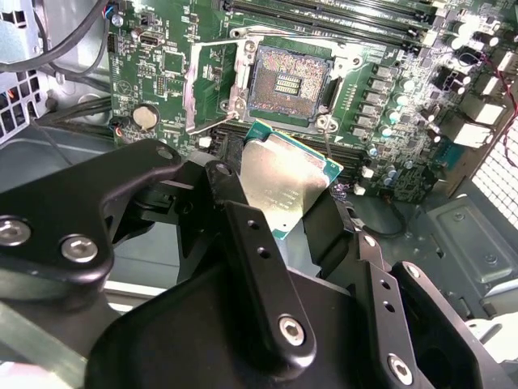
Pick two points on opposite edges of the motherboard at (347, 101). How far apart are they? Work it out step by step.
Physical size: about 31.4 cm
Opposite edges: (112, 101), (507, 101)
Size in the image = 507 - 112 = 395 px
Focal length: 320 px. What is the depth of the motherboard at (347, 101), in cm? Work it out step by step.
Depth = focal length * physical size / size in the image = 320 * 31.4 / 395 = 25.4 cm
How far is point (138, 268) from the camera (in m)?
0.194
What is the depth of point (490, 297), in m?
0.199
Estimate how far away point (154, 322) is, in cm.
6.0
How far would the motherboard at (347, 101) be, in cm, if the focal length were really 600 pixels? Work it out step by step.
Depth = focal length * physical size / size in the image = 600 * 31.4 / 395 = 47.7 cm
